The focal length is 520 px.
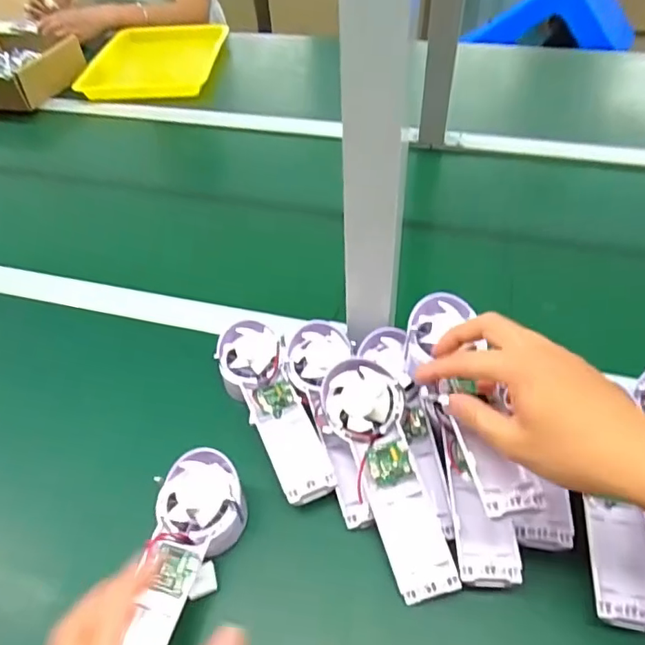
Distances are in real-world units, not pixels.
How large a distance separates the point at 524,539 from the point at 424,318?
17.8cm

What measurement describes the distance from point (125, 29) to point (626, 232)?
128.9 centimetres

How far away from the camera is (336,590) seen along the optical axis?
0.37 meters

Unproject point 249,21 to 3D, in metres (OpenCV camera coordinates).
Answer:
(-0.222, -0.920, 1.573)

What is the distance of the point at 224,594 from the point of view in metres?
0.37

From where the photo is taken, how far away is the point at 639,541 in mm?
362

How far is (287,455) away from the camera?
0.42 metres

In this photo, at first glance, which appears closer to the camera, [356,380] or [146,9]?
[356,380]

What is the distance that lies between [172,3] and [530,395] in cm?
131.3

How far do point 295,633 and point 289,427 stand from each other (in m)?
0.15

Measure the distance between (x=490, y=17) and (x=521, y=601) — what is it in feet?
4.77

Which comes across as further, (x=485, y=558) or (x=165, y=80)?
(x=165, y=80)

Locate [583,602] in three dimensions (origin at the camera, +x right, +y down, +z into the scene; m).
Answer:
(0.178, 0.192, 0.352)

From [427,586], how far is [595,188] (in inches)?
47.61

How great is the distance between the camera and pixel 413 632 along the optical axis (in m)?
0.35

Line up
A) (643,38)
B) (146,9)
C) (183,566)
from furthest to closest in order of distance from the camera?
(643,38) > (146,9) > (183,566)

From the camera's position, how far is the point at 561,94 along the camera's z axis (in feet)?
4.56

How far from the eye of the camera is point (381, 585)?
1.222ft

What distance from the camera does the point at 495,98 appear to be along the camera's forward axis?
1486mm

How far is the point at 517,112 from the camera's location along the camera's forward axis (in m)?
1.48

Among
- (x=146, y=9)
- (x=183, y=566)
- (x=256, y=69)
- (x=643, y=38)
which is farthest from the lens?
(x=643, y=38)

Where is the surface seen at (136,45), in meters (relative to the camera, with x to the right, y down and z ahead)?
(-0.434, -0.646, 1.204)

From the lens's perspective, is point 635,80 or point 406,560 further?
point 635,80
